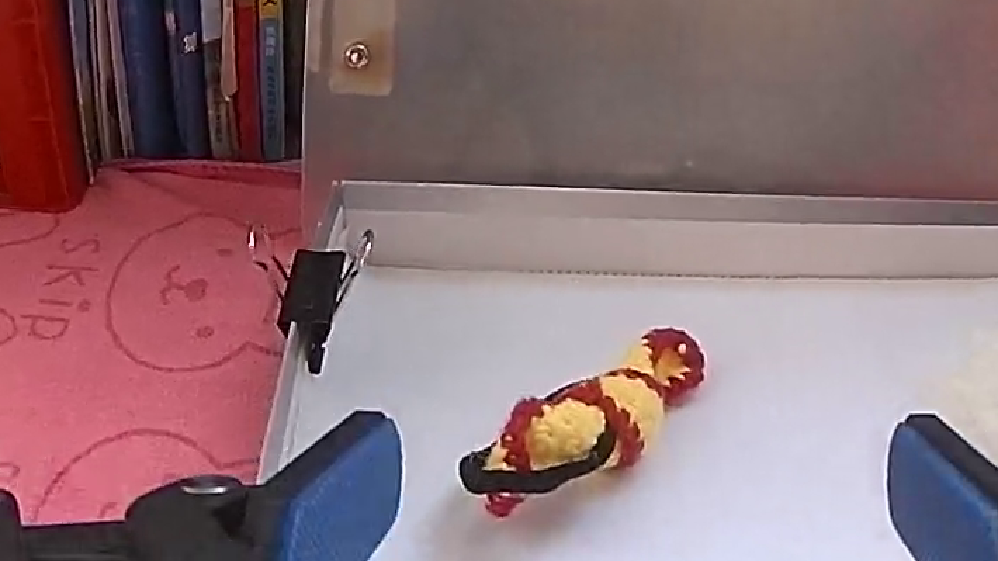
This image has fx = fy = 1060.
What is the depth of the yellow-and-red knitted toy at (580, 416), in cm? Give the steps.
Real size: about 2.4 cm
Edge pixels: (565, 387), (609, 467)
Size in pixels = sqrt((609 - 565)^2 + (467 - 387)^2) = 91 px
Depth = focal length * real size / size in pixels = 1060 * 2.4 / 91 = 28.0 cm
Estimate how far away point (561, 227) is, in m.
0.349
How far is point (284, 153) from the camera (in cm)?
38.8
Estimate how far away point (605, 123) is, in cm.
36.5
